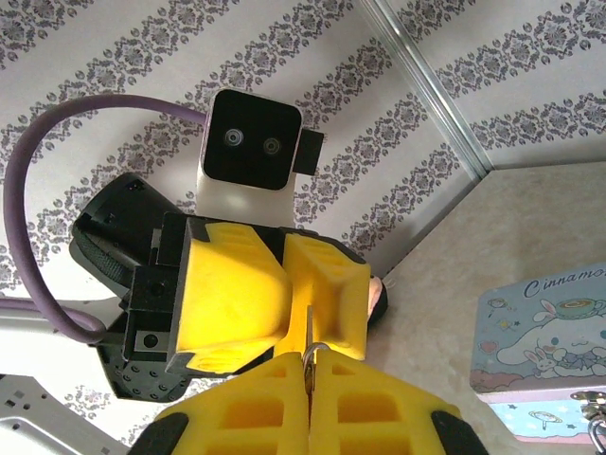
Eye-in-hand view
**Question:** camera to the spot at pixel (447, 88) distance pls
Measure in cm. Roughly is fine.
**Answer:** 76 centimeters.

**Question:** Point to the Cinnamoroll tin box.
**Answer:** (541, 332)

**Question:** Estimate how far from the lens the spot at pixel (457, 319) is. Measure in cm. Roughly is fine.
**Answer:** 51 centimeters.

